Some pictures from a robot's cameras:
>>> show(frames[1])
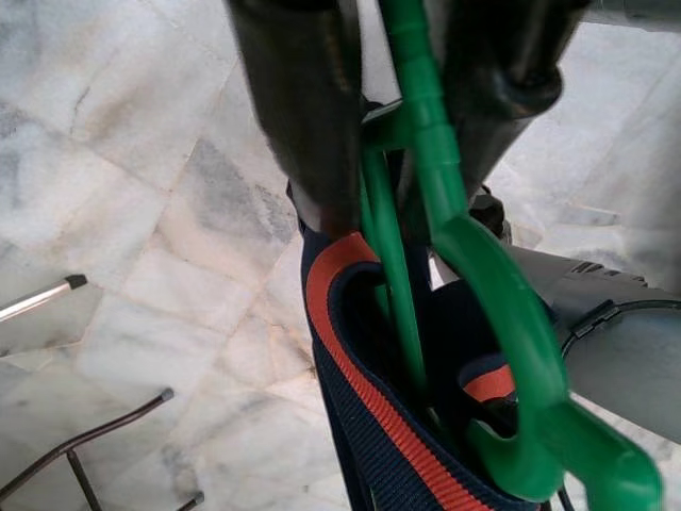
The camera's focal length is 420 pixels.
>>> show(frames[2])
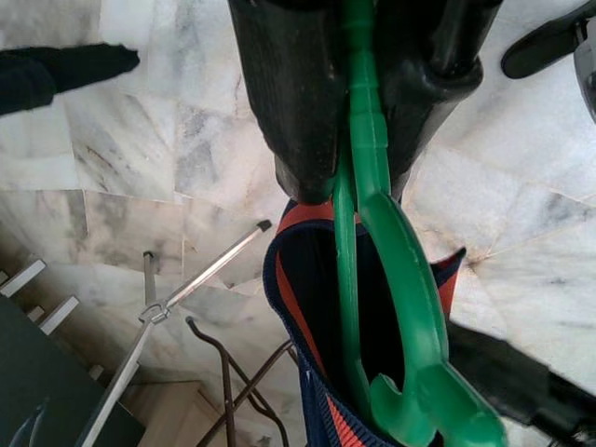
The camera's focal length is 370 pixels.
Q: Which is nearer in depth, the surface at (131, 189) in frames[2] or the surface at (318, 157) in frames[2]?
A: The surface at (318, 157) in frames[2]
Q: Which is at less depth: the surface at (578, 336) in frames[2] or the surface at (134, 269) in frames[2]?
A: The surface at (578, 336) in frames[2]
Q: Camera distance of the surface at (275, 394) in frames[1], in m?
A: About 1.060 m
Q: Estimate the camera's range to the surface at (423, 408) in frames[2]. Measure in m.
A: About 0.061 m
